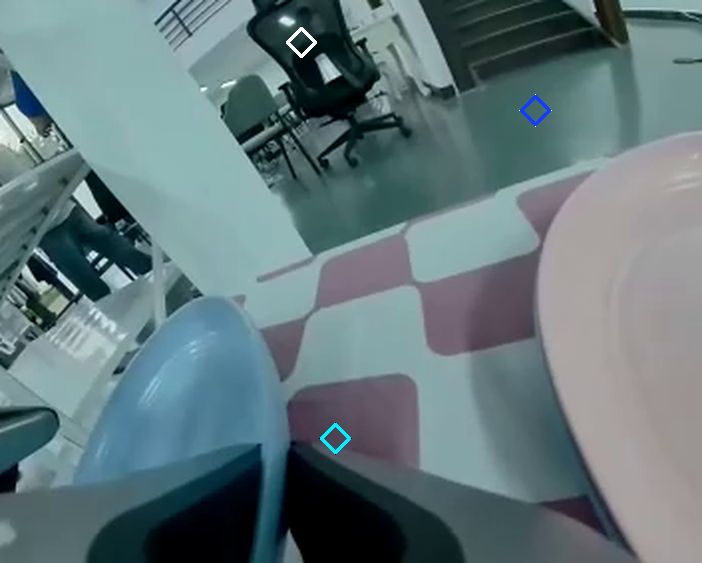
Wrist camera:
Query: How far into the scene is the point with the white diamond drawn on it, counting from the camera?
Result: 4 feet
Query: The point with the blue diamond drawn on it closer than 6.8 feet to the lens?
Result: yes
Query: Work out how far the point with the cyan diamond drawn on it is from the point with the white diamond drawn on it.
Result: 6 feet
